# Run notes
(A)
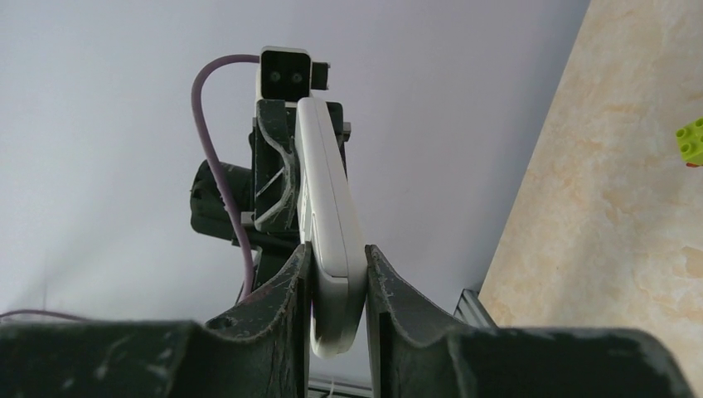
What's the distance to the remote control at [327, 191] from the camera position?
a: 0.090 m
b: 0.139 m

b

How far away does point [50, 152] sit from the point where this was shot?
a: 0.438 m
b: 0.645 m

b

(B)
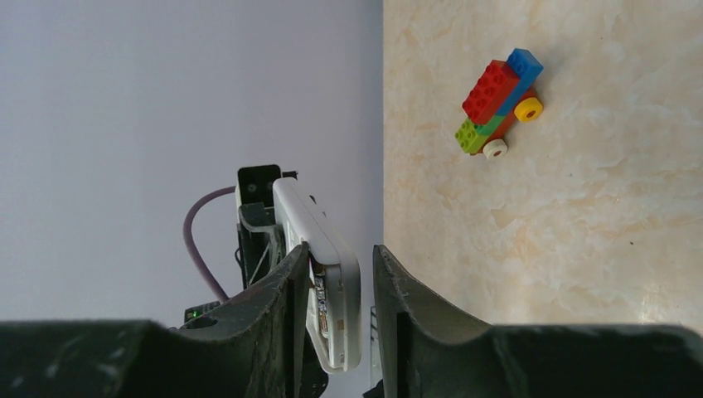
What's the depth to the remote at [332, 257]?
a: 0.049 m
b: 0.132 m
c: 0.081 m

b

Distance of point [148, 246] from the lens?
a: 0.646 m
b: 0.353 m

a

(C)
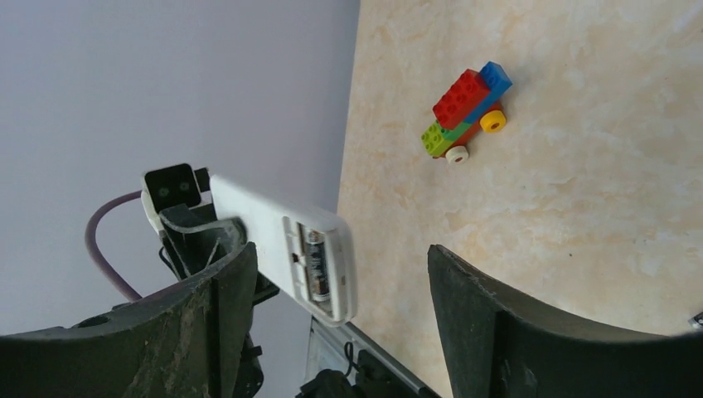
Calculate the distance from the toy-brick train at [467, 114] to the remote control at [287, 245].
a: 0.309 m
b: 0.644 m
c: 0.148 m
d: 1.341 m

a

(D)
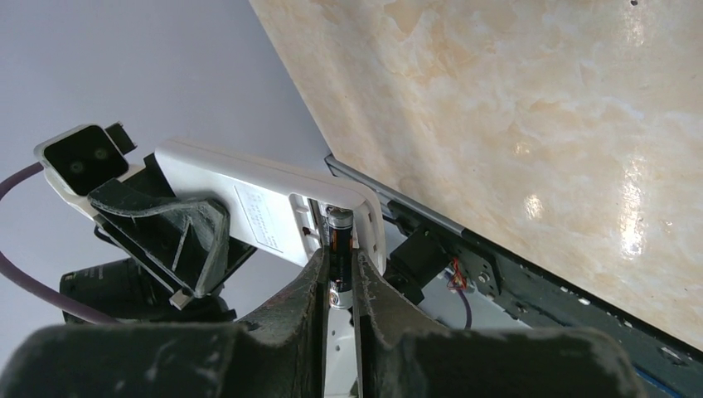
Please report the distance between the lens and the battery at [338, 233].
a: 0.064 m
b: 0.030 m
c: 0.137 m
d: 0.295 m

c

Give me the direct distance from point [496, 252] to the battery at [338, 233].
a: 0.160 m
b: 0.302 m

b

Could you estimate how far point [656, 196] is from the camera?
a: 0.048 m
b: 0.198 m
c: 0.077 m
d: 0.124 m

b

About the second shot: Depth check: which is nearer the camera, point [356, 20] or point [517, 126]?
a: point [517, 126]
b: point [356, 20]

a

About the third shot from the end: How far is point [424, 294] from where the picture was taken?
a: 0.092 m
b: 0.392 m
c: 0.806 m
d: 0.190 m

a

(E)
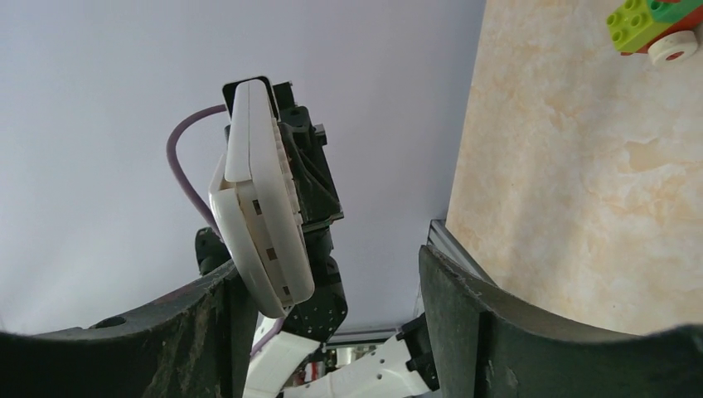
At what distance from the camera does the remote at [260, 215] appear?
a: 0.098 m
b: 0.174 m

a

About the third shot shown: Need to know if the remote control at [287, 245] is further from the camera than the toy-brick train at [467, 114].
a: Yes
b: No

b

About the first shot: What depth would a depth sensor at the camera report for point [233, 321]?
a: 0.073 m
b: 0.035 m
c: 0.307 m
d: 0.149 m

a

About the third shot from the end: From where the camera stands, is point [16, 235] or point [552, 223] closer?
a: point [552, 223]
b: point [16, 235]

a

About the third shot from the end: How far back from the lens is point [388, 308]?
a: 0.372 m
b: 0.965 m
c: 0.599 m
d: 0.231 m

c

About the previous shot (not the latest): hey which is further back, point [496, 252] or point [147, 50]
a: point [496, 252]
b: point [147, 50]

b

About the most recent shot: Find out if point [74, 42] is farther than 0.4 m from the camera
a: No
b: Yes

b

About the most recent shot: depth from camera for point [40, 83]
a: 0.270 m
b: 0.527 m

b

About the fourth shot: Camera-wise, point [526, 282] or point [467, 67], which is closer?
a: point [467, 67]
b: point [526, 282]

a

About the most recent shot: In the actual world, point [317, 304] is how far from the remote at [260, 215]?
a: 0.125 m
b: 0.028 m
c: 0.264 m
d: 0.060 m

c

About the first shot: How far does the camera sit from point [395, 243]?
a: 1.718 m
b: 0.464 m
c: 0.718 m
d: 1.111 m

c

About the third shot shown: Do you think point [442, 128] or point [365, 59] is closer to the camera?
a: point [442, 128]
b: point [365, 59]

a

